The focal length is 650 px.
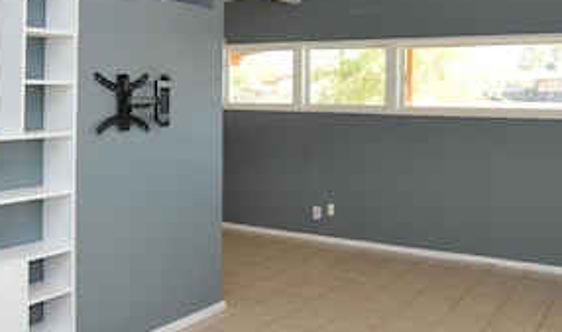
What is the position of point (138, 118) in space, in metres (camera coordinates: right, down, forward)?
(-0.83, -0.28, 3.74)

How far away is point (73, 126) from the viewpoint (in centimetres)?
338

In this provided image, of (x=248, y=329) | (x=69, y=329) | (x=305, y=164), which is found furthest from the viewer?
(x=305, y=164)

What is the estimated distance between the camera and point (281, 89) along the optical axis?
279 inches

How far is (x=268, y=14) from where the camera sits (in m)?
7.06

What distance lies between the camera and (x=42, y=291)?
133 inches

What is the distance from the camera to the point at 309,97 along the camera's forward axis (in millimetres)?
6879

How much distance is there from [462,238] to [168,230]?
3105 mm

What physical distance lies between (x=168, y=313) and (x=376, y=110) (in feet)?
10.5

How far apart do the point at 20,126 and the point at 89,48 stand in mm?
617

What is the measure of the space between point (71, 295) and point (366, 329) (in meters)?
1.89

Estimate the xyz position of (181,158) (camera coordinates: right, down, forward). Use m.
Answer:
(-0.63, -0.05, 4.13)

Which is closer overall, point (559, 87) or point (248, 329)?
point (248, 329)

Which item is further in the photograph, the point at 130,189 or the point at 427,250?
the point at 427,250

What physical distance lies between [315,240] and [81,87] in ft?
12.7

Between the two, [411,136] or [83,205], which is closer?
[83,205]

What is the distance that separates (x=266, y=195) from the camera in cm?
719

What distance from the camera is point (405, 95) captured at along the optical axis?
6306 millimetres

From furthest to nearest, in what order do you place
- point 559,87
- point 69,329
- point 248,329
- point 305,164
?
point 305,164 → point 559,87 → point 248,329 → point 69,329

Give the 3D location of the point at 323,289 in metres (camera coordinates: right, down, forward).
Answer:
(0.32, 0.96, 5.15)

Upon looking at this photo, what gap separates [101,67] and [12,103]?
0.57m

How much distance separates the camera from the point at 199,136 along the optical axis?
14.0ft

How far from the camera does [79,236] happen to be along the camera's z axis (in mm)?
3469
